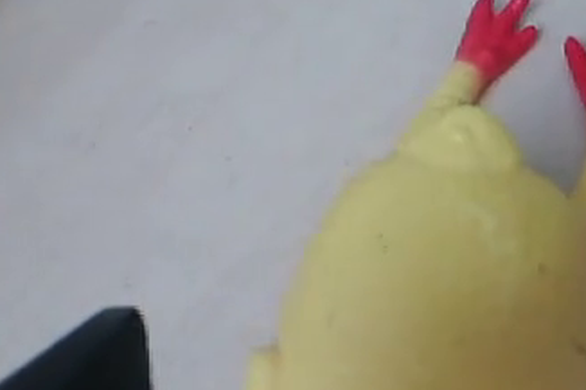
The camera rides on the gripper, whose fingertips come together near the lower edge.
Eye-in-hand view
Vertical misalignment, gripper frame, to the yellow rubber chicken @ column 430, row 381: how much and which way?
4.5 cm down
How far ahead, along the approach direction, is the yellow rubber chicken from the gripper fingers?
6.0 cm
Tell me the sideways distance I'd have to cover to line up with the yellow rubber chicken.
0.4 cm to the right
